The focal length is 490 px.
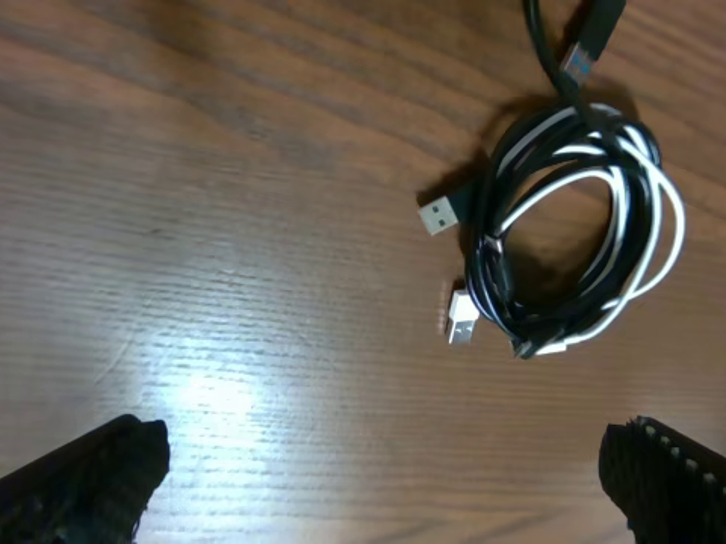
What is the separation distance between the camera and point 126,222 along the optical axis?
0.177 m

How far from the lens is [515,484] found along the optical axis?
278 millimetres

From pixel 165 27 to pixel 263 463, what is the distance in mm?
180

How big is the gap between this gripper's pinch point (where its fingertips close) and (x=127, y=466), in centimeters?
4.7

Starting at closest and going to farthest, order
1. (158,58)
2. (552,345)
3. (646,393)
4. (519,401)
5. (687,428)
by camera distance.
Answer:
(158,58)
(552,345)
(519,401)
(646,393)
(687,428)

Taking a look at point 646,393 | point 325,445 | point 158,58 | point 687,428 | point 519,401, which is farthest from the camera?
point 687,428

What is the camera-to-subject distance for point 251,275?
0.195 meters

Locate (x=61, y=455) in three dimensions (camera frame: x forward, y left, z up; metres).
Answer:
(0.077, 0.046, -0.028)

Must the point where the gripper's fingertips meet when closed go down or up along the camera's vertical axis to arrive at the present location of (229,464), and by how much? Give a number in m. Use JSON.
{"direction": "down", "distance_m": 0.053}

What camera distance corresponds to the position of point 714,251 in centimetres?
25.4

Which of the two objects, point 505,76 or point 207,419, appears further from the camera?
point 207,419

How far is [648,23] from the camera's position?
19.9cm

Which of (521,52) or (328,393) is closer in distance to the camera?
(521,52)

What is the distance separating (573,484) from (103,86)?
0.312 m

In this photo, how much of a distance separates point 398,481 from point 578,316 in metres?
0.124

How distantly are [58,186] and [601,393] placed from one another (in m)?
0.275

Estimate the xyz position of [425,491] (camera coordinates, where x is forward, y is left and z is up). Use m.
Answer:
(0.261, -0.034, -0.118)

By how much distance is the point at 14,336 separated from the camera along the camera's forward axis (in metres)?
0.181

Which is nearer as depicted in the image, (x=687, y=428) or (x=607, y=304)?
(x=607, y=304)

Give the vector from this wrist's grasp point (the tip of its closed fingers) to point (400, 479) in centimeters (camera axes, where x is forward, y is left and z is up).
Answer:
(15.8, -1.6, -7.4)

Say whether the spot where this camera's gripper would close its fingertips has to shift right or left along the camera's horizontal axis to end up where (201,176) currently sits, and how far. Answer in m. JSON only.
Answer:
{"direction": "left", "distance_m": 0.061}

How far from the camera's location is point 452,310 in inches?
8.56

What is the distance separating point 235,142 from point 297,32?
4.3cm

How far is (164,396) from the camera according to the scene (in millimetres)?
204

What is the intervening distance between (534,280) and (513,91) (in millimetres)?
87

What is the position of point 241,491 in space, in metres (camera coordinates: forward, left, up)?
(0.230, 0.056, -0.102)

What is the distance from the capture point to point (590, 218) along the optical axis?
226 millimetres
